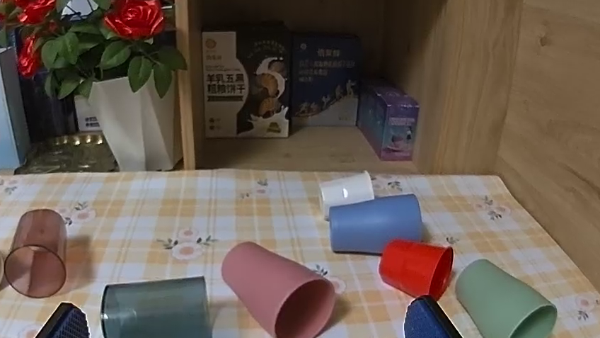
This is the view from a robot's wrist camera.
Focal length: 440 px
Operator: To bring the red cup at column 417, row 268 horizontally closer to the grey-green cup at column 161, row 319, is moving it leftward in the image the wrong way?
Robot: No
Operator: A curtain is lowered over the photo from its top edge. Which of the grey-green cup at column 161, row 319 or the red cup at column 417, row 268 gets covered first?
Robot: The red cup
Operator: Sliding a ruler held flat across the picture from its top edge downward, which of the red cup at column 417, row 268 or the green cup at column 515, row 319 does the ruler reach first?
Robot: The red cup
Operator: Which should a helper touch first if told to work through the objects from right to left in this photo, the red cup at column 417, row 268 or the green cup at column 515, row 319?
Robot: The green cup
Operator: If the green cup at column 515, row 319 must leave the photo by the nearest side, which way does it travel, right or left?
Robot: Right
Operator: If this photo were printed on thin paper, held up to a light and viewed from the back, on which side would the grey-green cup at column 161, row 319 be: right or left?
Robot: Right
